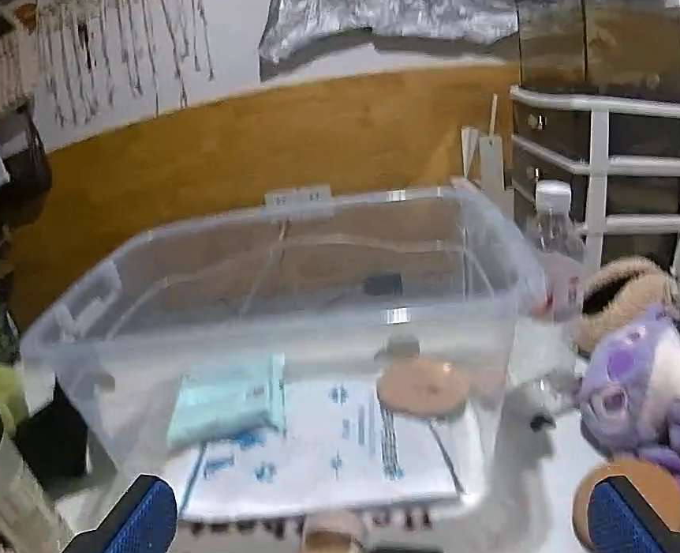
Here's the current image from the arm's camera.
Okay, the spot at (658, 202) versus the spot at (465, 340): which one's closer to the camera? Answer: the spot at (465, 340)
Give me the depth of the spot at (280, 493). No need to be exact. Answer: 39 centimetres
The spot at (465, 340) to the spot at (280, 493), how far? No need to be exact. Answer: 23 centimetres
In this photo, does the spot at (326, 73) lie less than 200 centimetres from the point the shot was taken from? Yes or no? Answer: yes
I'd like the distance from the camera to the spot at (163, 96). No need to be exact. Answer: 114 centimetres
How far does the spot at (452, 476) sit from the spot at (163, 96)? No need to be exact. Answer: 113 centimetres
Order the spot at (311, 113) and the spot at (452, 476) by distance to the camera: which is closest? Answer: the spot at (452, 476)
